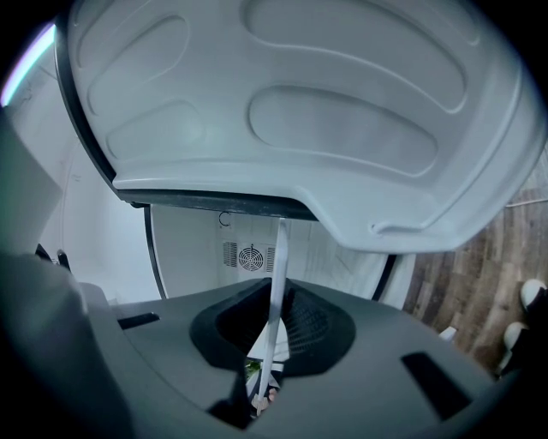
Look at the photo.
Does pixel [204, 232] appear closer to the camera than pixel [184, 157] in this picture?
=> Nope
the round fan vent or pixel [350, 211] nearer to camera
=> pixel [350, 211]
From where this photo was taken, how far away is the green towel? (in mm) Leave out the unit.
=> Not in frame
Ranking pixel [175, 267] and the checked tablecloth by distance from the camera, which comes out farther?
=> No checked tablecloth in view
